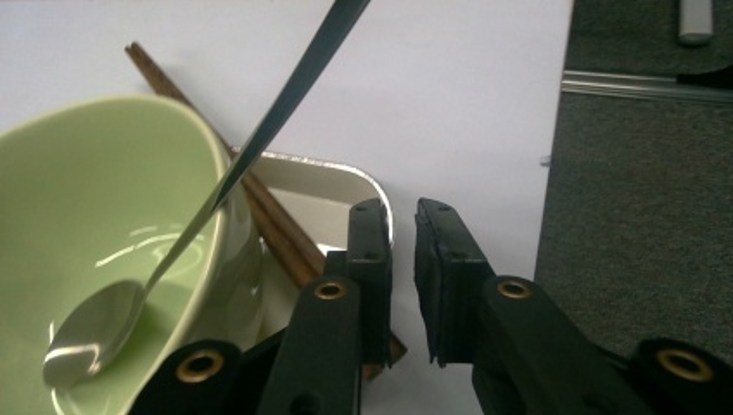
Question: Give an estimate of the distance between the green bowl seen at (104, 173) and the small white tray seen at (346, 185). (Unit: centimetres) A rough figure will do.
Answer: 9 cm

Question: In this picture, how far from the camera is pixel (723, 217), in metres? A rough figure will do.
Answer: 0.76 m

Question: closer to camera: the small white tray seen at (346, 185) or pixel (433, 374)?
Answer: Pixel (433, 374)

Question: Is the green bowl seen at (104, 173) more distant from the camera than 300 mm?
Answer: No

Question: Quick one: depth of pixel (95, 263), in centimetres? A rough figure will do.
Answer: 15 cm

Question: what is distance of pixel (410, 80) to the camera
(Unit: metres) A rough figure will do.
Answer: 0.20 m

